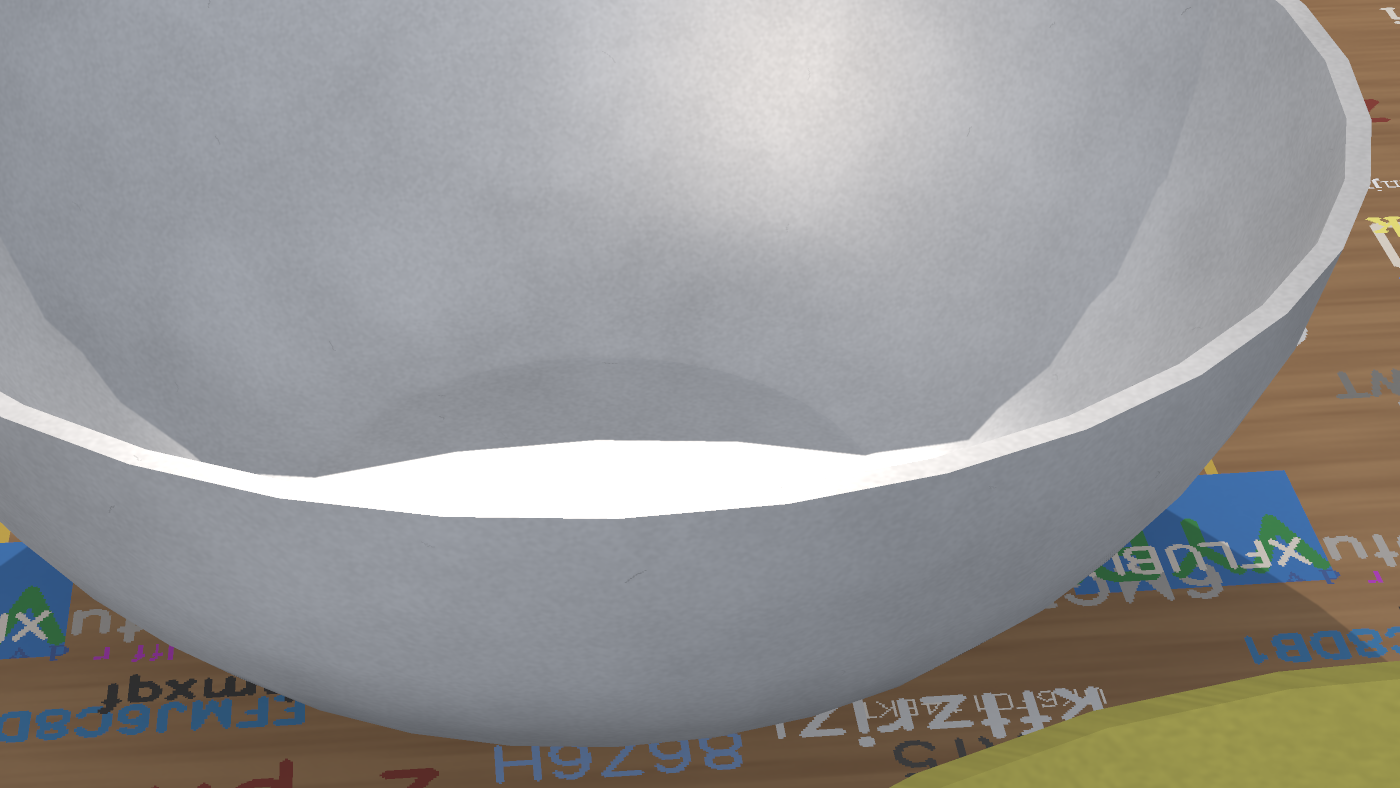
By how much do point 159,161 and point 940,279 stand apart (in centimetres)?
11.4

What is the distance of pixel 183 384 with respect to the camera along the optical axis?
1.352ft

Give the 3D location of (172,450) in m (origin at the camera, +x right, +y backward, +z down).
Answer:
(-0.072, -0.402, 0.008)

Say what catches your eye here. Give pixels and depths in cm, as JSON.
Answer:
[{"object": "bowl", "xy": [638, 329], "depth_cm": 44.0}]

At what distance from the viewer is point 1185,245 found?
39.7 centimetres

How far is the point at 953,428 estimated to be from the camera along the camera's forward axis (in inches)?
16.28

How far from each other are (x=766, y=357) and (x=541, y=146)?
5.0cm

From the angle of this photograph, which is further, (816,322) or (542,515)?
(816,322)

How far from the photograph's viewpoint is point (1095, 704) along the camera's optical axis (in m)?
0.372

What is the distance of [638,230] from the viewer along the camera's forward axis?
44.9 centimetres

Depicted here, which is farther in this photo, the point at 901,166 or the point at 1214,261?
the point at 901,166

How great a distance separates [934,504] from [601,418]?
13.1 cm

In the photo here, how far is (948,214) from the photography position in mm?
434

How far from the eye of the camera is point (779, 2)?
450mm

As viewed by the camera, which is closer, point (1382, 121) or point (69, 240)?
point (69, 240)

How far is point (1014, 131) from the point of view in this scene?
16.94 inches

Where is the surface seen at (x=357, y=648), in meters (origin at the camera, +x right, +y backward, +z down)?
(-0.036, -0.309, 0.027)

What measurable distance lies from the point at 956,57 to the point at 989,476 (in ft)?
0.500
